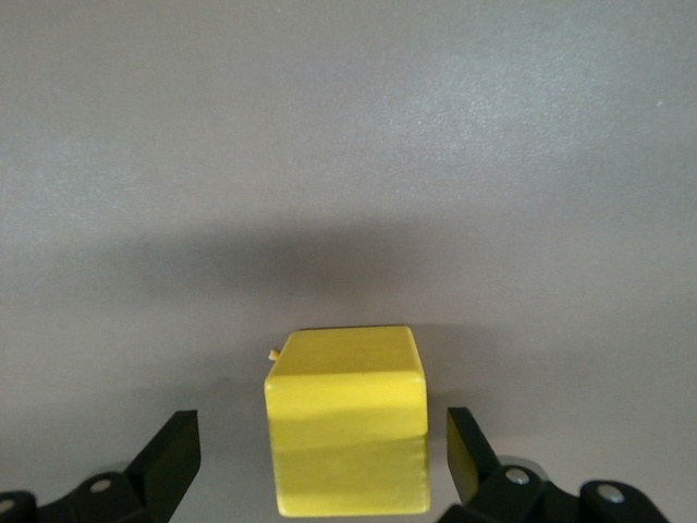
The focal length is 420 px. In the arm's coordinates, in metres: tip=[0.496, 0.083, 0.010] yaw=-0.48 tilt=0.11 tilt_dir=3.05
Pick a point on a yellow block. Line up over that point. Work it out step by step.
Yellow block: pixel (346, 418)
Going straight down, the gripper lands at: (323, 416)
Error right in the picture ≈ 0.013 m
Error up in the picture ≈ 0.020 m
Picture right, in the arm's axes = (cos(yaw), sin(yaw)) = (cos(-0.48), sin(-0.48)) = (0.887, -0.462)
Picture up, in the arm's axes = (-sin(yaw), cos(yaw)) = (0.462, 0.887)
Move = error right × picture right + error up × picture up = 0.013 × (0.887, -0.462) + 0.020 × (0.462, 0.887) = (0.021, 0.012) m
Goal = tip + move = (0.496, 0.083) + (0.021, 0.012) = (0.517, 0.095) m
Distance to move = √(0.021² + 0.012²) = 0.024 m
Lined up to begin with (within 0.02 m)? 0.024 ≥ 0.02, so no
